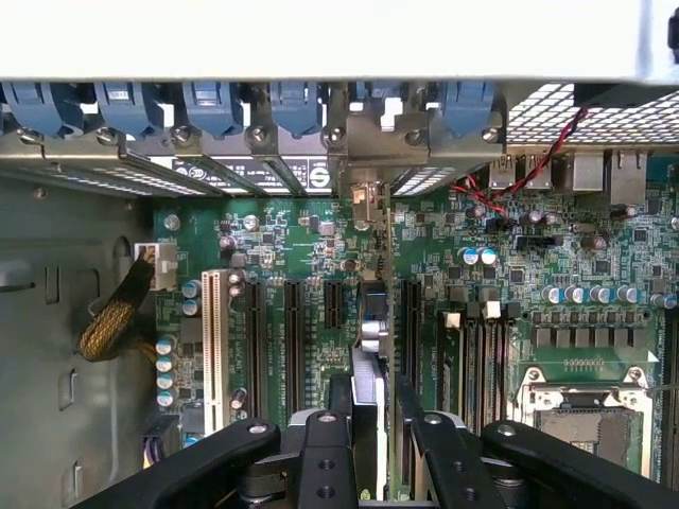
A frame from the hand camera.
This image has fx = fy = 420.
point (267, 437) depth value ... 3.7 inches
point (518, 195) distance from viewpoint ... 8.6 inches
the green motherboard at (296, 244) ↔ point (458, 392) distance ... 4.6 inches
